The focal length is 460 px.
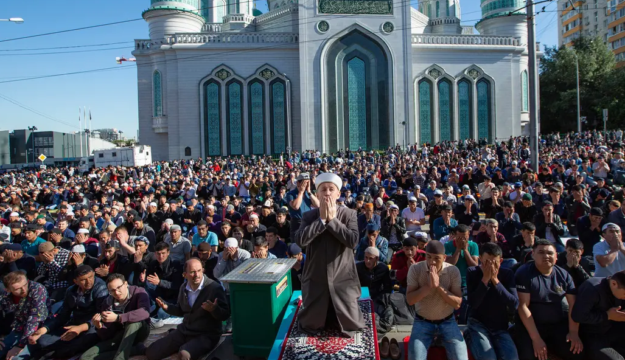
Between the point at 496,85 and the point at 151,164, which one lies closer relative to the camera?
the point at 151,164

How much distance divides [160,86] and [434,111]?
17.5 metres

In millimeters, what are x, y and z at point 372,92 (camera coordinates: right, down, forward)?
(3869, -5572, 29160)

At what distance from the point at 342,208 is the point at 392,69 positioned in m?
26.3

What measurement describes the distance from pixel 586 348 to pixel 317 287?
8.16ft

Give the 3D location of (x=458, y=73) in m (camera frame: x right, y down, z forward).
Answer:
(9.56, -6.94, 29.60)

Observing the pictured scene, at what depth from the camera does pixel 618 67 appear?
40080 mm

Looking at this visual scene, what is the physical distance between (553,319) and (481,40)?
29034 mm

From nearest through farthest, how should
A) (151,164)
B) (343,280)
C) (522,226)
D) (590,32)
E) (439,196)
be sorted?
(343,280) < (522,226) < (439,196) < (151,164) < (590,32)

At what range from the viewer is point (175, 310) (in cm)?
513

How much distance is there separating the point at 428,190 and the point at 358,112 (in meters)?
19.1

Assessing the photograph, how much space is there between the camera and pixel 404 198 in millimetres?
10221

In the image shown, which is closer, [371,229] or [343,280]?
[343,280]

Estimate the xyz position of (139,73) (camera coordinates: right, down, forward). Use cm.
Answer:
(-1110, -684, 3002)

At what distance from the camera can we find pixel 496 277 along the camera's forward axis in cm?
409

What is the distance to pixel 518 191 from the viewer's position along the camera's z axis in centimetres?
818

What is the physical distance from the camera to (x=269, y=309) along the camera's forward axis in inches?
167

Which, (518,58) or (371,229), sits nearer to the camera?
(371,229)

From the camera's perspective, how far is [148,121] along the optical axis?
1195 inches

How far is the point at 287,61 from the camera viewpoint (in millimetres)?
29014

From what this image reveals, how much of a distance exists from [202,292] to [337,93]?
992 inches

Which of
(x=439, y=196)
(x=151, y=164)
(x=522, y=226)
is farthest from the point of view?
(x=151, y=164)

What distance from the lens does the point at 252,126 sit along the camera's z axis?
2943 centimetres
